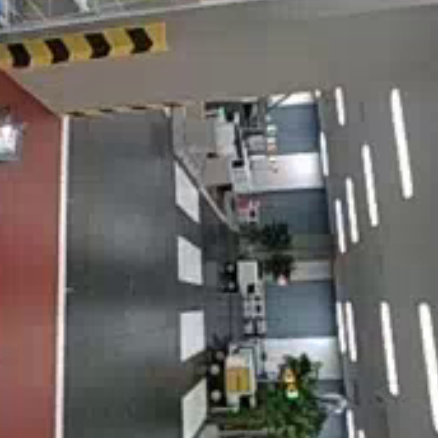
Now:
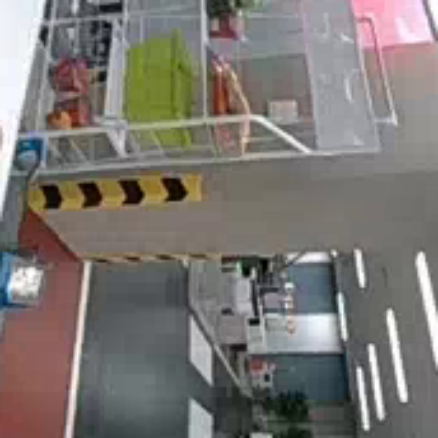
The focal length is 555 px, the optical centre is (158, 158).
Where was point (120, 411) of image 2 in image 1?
[110, 249]
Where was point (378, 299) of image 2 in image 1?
[356, 134]
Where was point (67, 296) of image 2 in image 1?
[47, 151]
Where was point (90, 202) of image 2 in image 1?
[58, 58]
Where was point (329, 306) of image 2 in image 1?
[312, 145]
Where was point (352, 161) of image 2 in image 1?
[314, 2]
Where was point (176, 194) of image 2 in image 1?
[144, 45]
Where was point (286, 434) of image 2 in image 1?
[270, 260]
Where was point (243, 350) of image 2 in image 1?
[229, 190]
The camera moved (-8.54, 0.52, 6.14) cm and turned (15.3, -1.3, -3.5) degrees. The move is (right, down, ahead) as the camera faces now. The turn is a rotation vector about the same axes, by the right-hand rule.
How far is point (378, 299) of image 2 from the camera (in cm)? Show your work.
Match in image 1: (356, 134)
Lens distortion: small
Corrected for the turn = (356, 134) rotated by (-15.3, 1.3, 3.5) degrees = (373, 298)
Shift in x = 373 - 378 = -5 px, too small to triangulate
Estimated depth ≈ 915.1 cm
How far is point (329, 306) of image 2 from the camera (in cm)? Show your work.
Match in image 1: (312, 145)
Lens distortion: small
Corrected for the turn = (312, 145) rotated by (-15.3, 1.3, 3.5) degrees = (327, 307)
Shift in x = 327 - 329 = -2 px, too small to triangulate
Estimated depth ≈ 1304.9 cm
